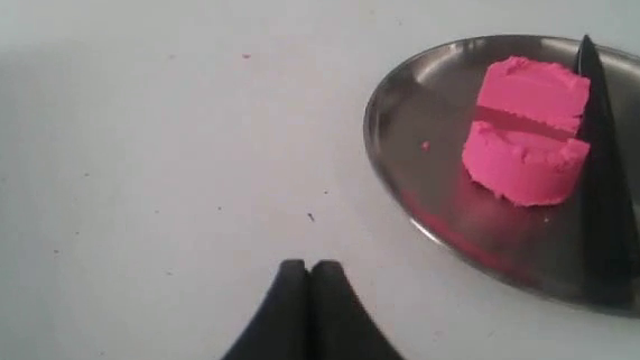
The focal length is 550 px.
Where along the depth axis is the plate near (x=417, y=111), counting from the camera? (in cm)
That's 39.2 cm.

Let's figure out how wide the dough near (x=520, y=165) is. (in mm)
43 mm wide.

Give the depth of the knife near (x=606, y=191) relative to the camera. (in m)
Somewhere near 0.336 m.

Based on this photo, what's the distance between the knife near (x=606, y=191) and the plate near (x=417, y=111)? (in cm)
Approximately 12.7 cm.

